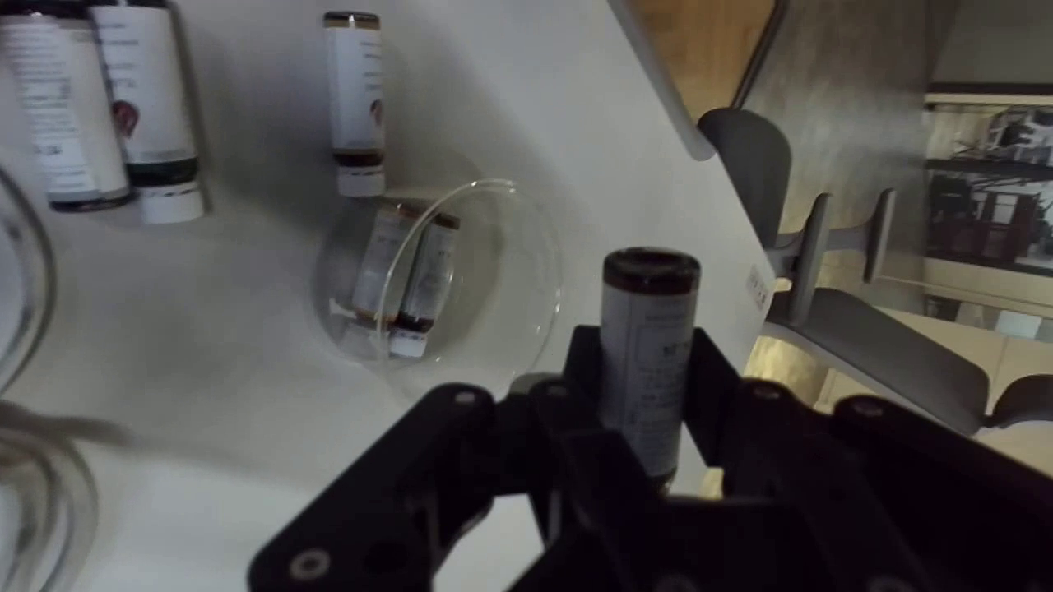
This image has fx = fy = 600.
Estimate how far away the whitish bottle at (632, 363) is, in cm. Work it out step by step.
Physical size ≈ 2.0 cm
Edges: (602, 360), (686, 370)
Size in the image = √((686 − 602)² + (370 − 360)²) = 85 px
Distance = focal length × physical size / size in the image = 600 × 2.0 / 85 = 14.1 cm
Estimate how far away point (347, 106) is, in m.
0.272
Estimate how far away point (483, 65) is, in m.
0.341
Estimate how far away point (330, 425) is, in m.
0.320
